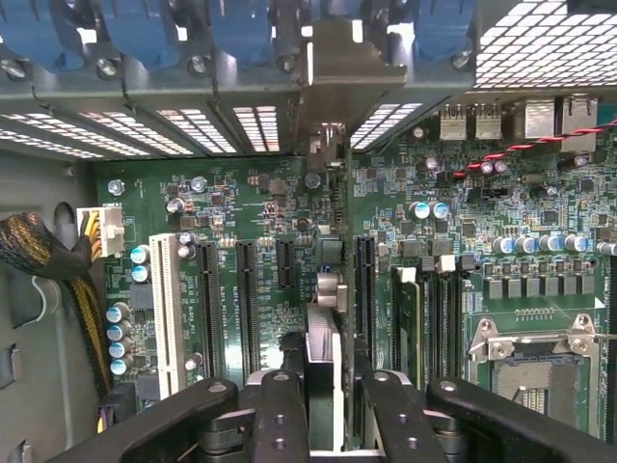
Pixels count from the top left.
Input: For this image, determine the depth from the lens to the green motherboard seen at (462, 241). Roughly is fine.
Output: Roughly 20 centimetres
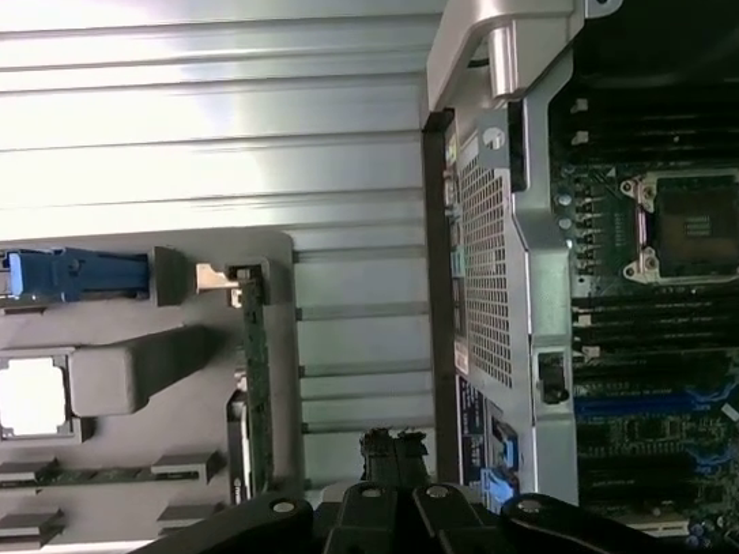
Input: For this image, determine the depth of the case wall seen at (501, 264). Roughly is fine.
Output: Roughly 24 centimetres
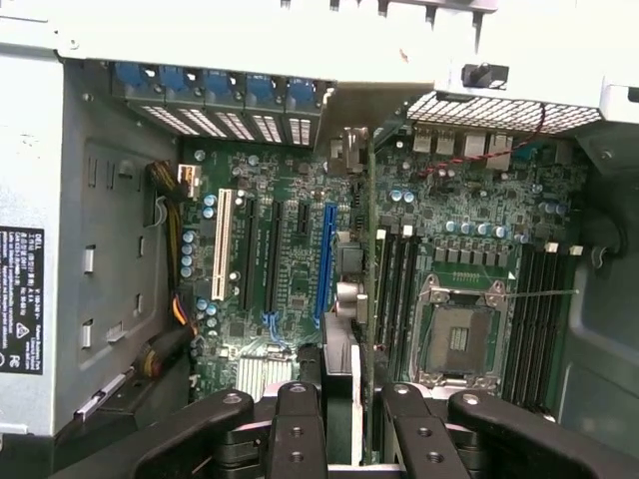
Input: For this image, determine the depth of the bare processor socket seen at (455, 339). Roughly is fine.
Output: Roughly 32 centimetres
